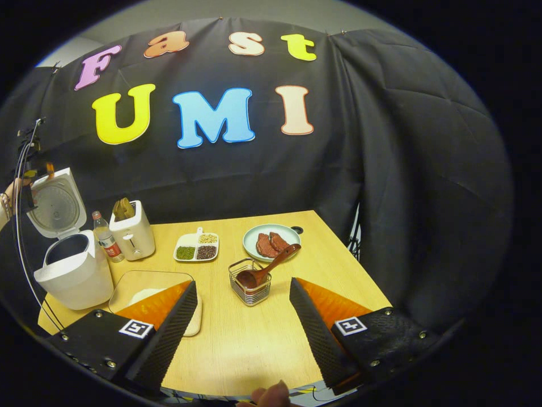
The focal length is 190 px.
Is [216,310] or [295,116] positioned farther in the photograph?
[295,116]

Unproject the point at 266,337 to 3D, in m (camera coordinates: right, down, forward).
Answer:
(0.006, 0.338, 0.305)

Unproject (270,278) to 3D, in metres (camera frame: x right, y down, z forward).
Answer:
(0.004, 0.195, 0.386)

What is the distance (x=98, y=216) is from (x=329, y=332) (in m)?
0.655

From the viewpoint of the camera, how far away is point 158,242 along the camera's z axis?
59.2 cm

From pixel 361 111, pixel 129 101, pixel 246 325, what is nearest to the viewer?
pixel 246 325

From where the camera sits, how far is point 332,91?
2.497 feet

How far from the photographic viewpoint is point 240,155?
767 mm

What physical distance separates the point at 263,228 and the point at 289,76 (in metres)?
0.823

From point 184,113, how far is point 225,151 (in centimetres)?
26.8

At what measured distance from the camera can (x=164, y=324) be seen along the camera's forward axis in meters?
0.065

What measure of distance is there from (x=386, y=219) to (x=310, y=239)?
0.415 m

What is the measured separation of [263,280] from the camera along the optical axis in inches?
14.91

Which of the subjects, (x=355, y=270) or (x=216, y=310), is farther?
(x=355, y=270)

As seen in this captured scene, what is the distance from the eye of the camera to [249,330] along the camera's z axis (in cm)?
32.2

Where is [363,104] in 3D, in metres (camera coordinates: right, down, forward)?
(0.490, -0.551, 0.700)

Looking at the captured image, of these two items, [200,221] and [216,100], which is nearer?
[216,100]

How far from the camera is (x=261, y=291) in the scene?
1.241 feet

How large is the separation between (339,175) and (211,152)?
0.628 m

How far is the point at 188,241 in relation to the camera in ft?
1.959

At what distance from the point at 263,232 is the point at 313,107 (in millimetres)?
709

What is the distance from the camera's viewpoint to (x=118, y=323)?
46 mm

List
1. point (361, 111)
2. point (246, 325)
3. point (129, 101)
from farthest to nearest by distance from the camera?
point (361, 111) > point (129, 101) > point (246, 325)
